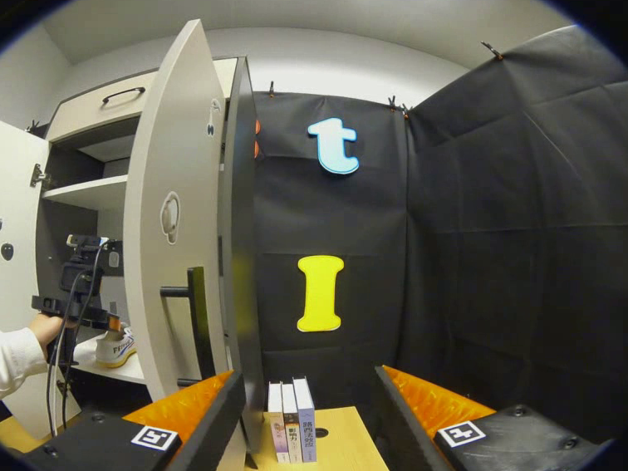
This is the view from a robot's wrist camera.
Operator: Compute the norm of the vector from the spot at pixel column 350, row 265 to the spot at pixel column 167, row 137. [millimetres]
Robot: 884
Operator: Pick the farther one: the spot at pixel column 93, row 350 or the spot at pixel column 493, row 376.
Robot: spot at pixel column 493, row 376
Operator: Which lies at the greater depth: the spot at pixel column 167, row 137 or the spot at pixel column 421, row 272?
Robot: spot at pixel column 421, row 272
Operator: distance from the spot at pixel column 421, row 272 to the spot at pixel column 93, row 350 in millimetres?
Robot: 1128
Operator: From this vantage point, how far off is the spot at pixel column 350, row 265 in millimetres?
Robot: 1010
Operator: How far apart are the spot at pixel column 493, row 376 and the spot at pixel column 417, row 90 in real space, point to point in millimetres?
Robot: 1526
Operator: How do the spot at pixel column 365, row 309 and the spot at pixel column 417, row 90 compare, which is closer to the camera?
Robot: spot at pixel column 365, row 309
